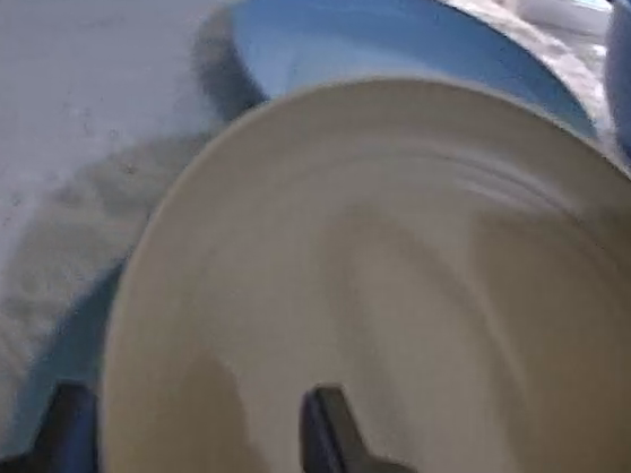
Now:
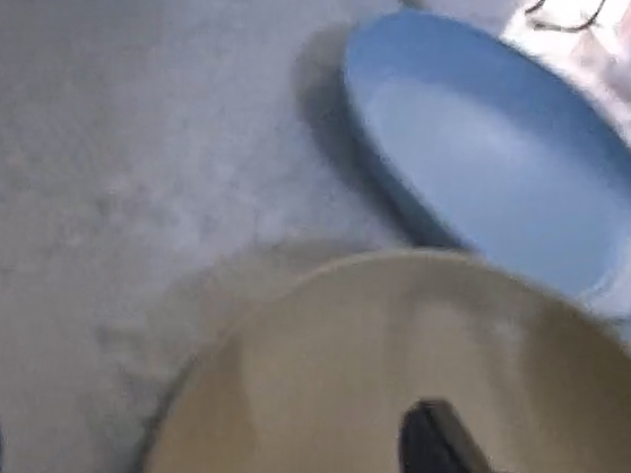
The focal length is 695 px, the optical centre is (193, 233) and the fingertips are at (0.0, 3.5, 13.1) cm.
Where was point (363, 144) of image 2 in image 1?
[255, 102]
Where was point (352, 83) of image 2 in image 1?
[243, 50]
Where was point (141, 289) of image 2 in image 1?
[58, 264]
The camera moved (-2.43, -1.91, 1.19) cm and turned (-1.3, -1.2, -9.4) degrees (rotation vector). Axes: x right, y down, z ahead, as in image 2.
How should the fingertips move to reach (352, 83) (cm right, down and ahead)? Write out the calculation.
Same point in image 1: (243, 50)
Lens distortion: small
With the camera's turn undone = (243, 50) rotated by (1.3, 1.2, 9.4) degrees = (289, 45)
Parallax in x = 289 - 352 = -63 px
Pixels from centre = 289 - 193 = 96 px
Depth = (focal length · move right - pixels from centre · move ahead) / parallax = (695 · (-2.43) - 96 · 1.19) / (-63) = (-1688.85 - 114.24) / (-63) = -1803.09 / (-63) = 28.6 cm
Right of the camera ≈ 6.8 cm
Down from the camera ≈ -6.4 cm
From the fingertips = (right, down, depth) - fingertips = (6.8, -6.4, 28.6) - (0.0, 3.5, 13.1) = (6.8, -9.9, 15.5) cm
Is that point where the fingertips would close? no
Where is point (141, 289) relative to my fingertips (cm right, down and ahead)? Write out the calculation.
Same point in image 1: (58, 264)
Lens distortion: small
With the camera's turn undone = (58, 264) rotated by (1.3, 1.2, 9.4) degrees = (71, 227)
Parallax in x = 71 - 141 = -70 px
Pixels from centre = 71 - 193 = -122 px
Depth = (focal length · move right - pixels from centre · move ahead) / parallax = (695 · (-2.43) - (-122) · 1.19) / (-70) = (-1688.85 - (-145.18)) / (-70) = -1543.67 / (-70) = 22.1 cm
Right of the camera = (x - centre x) · depth / focal length = (141 - 193) · 22.1 / 695 = -1.7 cm
Down from the camera = (y - centre y) · depth / focal length = (289 - 233) · 22.1 / 695 = 1.8 cm
From the fingertips = (right, down, depth) - fingertips = (-1.7, 1.8, 22.1) - (0.0, 3.5, 13.1) = (-1.7, -1.7, 9.0) cm
Is that point where the fingertips would close? no
